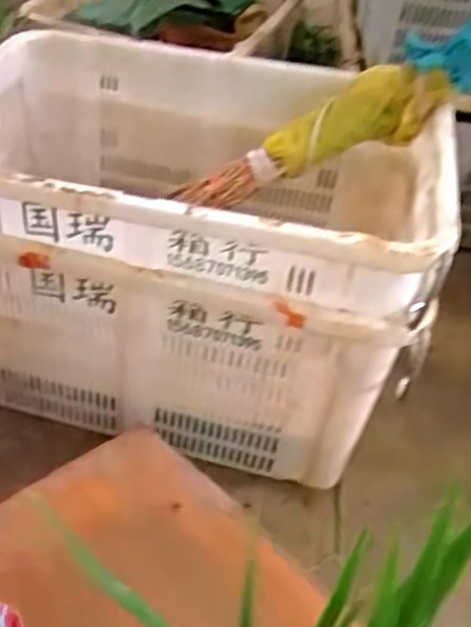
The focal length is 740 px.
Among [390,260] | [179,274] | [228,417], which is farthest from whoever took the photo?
[228,417]

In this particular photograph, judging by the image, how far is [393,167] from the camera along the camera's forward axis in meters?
1.107

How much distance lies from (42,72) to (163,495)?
27.43 inches

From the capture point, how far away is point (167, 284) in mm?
830

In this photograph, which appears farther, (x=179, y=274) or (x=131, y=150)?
(x=131, y=150)

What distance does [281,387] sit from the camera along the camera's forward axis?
905 millimetres

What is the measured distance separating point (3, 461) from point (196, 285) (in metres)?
0.408

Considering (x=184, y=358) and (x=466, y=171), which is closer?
(x=184, y=358)

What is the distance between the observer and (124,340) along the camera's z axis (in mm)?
912

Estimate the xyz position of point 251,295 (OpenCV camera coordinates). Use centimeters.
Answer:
(1.5, -2.0, 82.0)

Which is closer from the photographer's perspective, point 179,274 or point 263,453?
point 179,274

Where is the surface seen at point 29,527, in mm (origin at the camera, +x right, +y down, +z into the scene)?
(-195, 202, 683)

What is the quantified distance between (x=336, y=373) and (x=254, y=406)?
124 mm

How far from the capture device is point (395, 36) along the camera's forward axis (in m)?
1.240

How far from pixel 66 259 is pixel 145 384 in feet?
0.705

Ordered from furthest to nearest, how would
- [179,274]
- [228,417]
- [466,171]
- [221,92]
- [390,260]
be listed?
[466,171]
[221,92]
[228,417]
[179,274]
[390,260]

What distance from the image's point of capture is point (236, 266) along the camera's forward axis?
81.0 cm

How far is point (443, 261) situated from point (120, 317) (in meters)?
0.376

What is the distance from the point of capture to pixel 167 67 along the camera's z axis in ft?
3.577

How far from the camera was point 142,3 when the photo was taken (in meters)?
1.372

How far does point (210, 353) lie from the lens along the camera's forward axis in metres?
0.892

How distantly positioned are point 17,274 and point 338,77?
526 mm

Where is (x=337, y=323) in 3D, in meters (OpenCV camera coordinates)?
(0.108, 0.011, 0.807)
